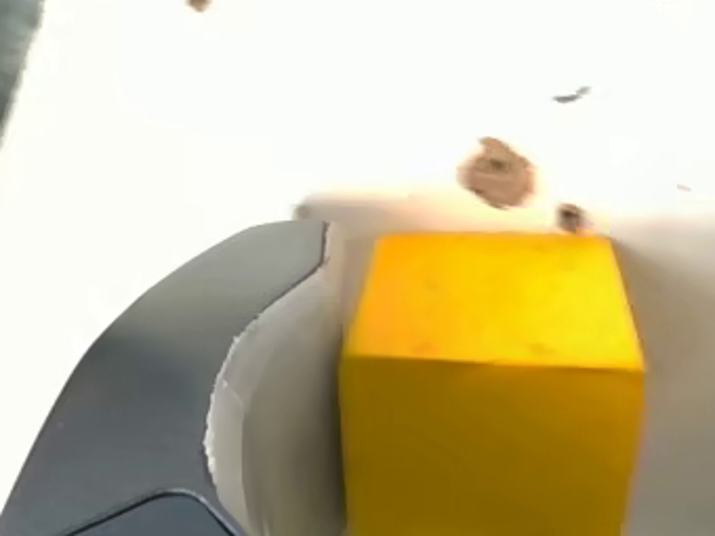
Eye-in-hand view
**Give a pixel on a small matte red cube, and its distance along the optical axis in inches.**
no small matte red cube visible

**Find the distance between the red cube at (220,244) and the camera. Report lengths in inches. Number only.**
not in frame

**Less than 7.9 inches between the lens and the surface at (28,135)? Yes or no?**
yes

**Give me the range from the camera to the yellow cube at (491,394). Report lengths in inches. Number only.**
4.2

